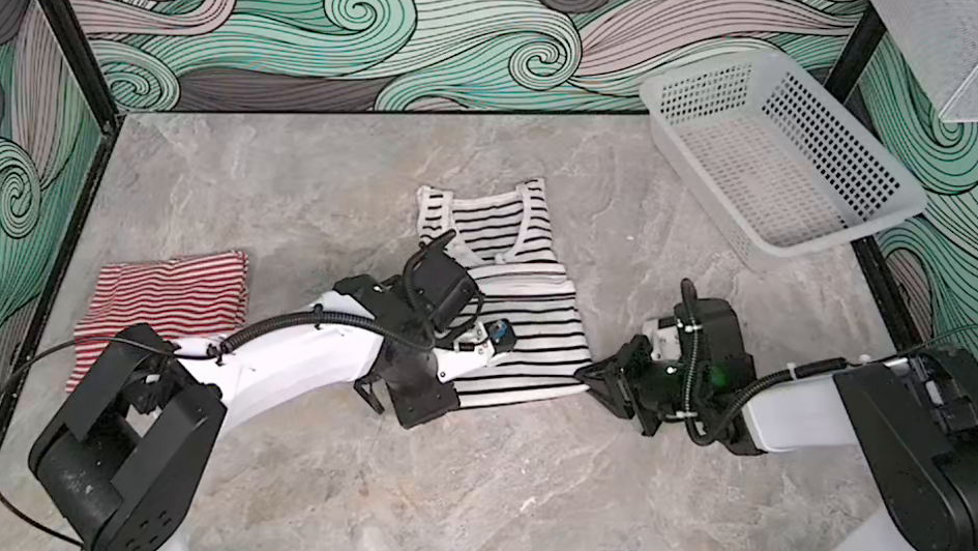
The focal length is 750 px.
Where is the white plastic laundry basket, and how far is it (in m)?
(778, 168), 1.157 m
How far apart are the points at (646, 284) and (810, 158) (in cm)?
34.9
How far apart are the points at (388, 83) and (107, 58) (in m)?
0.444
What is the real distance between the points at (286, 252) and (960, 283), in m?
0.889
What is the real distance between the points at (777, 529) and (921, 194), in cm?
49.6
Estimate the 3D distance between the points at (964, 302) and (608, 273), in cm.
44.3
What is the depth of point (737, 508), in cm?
84.4
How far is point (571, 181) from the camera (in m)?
1.157
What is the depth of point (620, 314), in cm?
100.0
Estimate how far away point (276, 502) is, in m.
0.846
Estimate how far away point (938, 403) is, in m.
0.536
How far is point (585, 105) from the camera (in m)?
1.269
